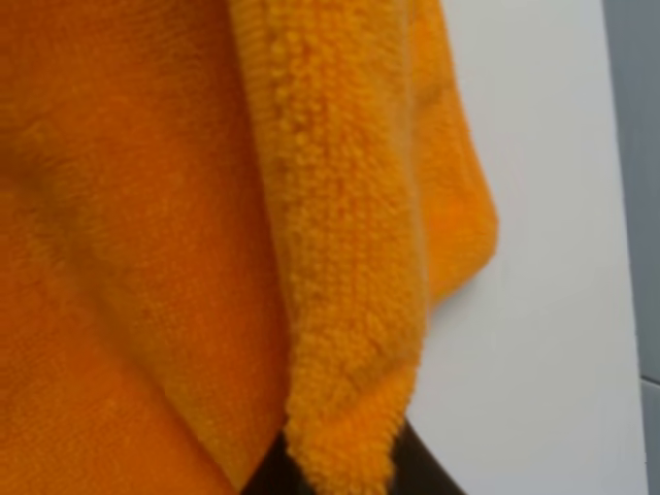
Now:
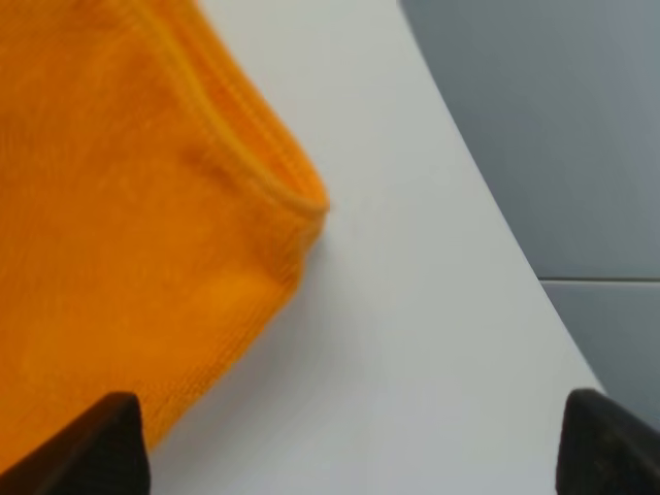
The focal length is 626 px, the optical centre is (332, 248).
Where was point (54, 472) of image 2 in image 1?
on the gripper
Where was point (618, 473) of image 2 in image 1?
on the gripper
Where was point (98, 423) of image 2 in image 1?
on the gripper
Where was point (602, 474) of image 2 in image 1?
on the gripper
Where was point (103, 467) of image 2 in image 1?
on the gripper
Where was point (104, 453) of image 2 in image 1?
on the gripper
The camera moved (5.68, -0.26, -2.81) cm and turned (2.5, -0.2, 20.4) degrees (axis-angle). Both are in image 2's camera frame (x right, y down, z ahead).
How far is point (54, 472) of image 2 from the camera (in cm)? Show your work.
Same point in image 1: it moves with the camera, so can't triangulate
Depth by eye ≈ 8.8 cm
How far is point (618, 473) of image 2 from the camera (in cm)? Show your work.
Same point in image 1: it moves with the camera, so can't triangulate
Depth by eye ≈ 9.6 cm
